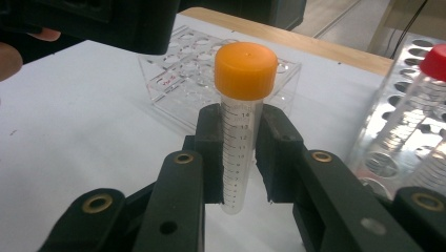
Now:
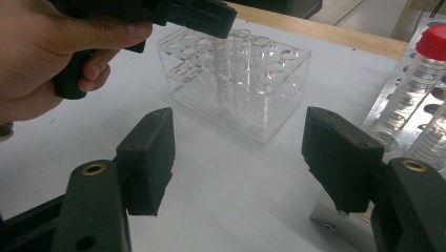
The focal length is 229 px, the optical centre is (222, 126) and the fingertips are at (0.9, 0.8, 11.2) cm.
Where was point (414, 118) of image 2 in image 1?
[413, 139]
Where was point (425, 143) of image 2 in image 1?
[429, 169]
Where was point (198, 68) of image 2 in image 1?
[181, 78]
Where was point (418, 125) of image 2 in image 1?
[417, 147]
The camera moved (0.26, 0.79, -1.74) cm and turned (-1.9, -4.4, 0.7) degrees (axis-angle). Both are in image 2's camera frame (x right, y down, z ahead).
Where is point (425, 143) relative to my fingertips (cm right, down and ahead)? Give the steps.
Match in image 1: (429, 169)
Lens distortion: small
Corrected for the turn = (429, 169) rotated by (1.9, 4.4, -0.7) degrees = (463, 161)
Disparity in x = 463 - 425 = 38 px
Pixels from centre = 463 - 222 = 241 px
Depth = (focal length · move right - pixels from centre · move ahead) / disparity = (229 · 0.26 - 241 · (-1.74)) / 38 = (59.54 - (-419.34)) / 38 = 478.88 / 38 = 12.6 cm
Right of the camera = (x - centre x) · depth / focal length = (425 - 222) · 12.6 / 229 = 11.2 cm
Down from the camera = (y - centre y) · depth / focal length = (143 - 126) · 12.6 / 229 = 0.9 cm
From the fingertips = (right, down, depth) - fingertips = (11.2, 0.9, 12.6) - (0.9, 0.8, 11.2) = (10.3, 0.1, 1.4) cm
Would closing now pinch that exact spot? no
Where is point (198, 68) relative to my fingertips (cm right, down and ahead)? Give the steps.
Match in image 1: (181, 78)
Lens distortion: small
Corrected for the turn = (181, 78) rotated by (1.9, 4.4, -0.7) degrees = (198, 71)
Disparity in y = 71 - 68 = 3 px, too small to triangulate
Depth by eye ≈ 26.2 cm
Right of the camera = (x - centre x) · depth / focal length = (198 - 222) · 26.2 / 229 = -2.7 cm
Down from the camera = (y - centre y) · depth / focal length = (68 - 126) · 26.2 / 229 = -6.6 cm
From the fingertips = (right, down, depth) - fingertips = (-2.7, -6.6, 26.2) - (0.9, 0.8, 11.2) = (-3.6, -7.4, 15.0) cm
Would closing now pinch that exact spot? no
